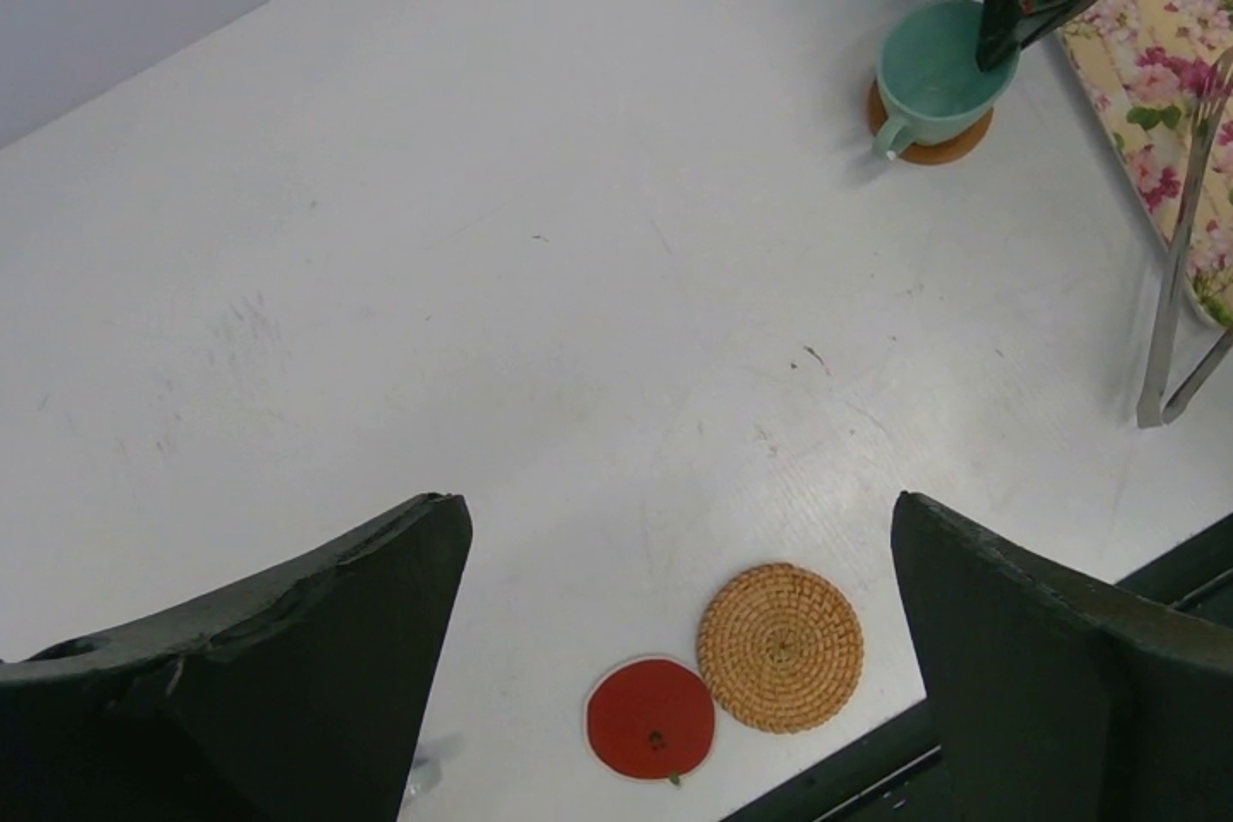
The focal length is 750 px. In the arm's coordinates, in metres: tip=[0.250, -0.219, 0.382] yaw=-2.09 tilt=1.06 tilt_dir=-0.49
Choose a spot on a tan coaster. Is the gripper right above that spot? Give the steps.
Tan coaster: at (780, 637)
Where the gripper would land: (706, 544)
Error right in the image ≈ 0.049 m
Error up in the image ≈ -0.061 m
Image right, in the arm's axes = (cos(yaw), sin(yaw)) = (cos(-2.09), sin(-2.09)) = (-0.496, -0.868)
Image up, in the arm's axes = (-sin(yaw), cos(yaw)) = (0.868, -0.496)
Move = error right × image right + error up × image up = 0.049 × (-0.496, -0.868) + (-0.061) × (0.868, -0.496) = (-0.077, -0.012) m
Target = tip + move = (0.250, -0.219) + (-0.077, -0.012) = (0.173, -0.231) m
Length of the move = √((-0.077)² + (-0.012)²) = 0.078 m
Lined up (within 0.02 m)? 0.078 ≥ 0.02, so no
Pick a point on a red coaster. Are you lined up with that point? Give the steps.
Red coaster: at (648, 709)
Where the gripper would land: (706, 544)
Error right in the image ≈ -0.038 m
Error up in the image ≈ -0.108 m
Image right, in the arm's axes = (cos(yaw), sin(yaw)) = (cos(-2.09), sin(-2.09)) = (-0.496, -0.868)
Image up, in the arm's axes = (-sin(yaw), cos(yaw)) = (0.868, -0.496)
Move = error right × image right + error up × image up = -0.038 × (-0.496, -0.868) + (-0.108) × (0.868, -0.496) = (-0.075, 0.087) m
Target = tip + move = (0.250, -0.219) + (-0.075, 0.087) = (0.175, -0.132) m
Length of the move = √((-0.075)² + 0.087²) = 0.115 m
Lined up (within 0.02 m)? 0.115 ≥ 0.02, so no
